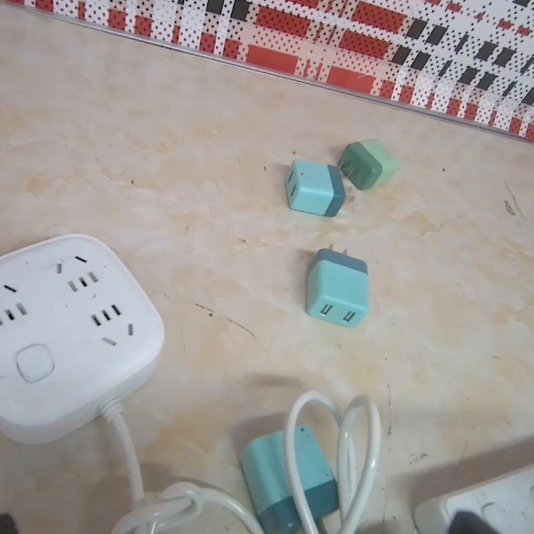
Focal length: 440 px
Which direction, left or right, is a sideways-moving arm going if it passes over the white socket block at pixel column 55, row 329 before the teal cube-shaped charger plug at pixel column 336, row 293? Right.
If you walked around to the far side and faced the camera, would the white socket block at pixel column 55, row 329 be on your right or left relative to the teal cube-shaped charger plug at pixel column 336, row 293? Right.
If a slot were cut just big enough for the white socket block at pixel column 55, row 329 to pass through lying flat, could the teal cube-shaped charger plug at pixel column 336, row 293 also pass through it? Yes.
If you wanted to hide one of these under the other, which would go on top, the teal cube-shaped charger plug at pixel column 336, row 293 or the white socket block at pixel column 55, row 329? The white socket block.
